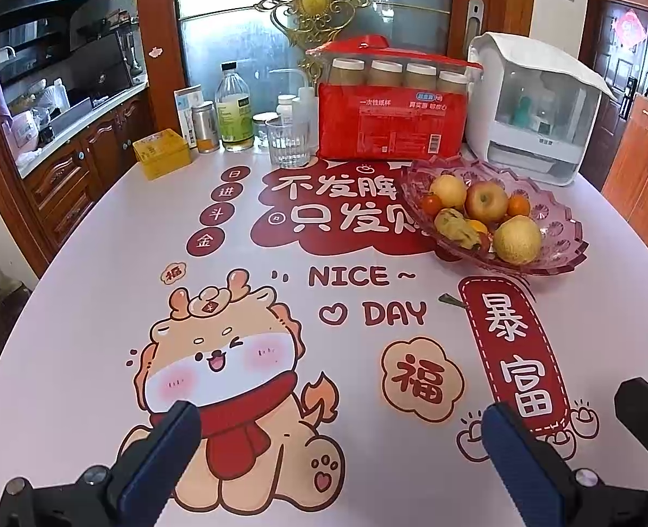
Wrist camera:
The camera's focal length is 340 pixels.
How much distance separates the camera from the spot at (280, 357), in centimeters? ~31.0 cm
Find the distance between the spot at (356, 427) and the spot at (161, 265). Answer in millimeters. ~324 mm
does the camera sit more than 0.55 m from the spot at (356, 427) no
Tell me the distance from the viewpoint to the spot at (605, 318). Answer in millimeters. ~334 mm
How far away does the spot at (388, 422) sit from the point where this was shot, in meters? ~0.258 m
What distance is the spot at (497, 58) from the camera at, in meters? ~0.474 m
